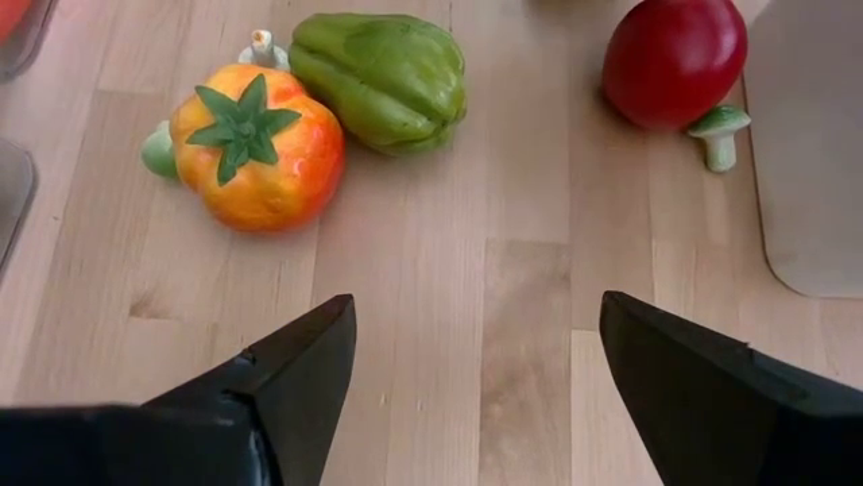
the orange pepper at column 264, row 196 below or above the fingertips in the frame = above
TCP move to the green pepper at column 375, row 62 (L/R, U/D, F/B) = left: 3.7 centimeters, up: 6.3 centimeters and forward: 13.0 centimeters
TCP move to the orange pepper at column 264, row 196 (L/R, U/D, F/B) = left: 8.4 centimeters, up: 0.7 centimeters and forward: 9.4 centimeters
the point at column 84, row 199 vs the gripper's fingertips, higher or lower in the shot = higher
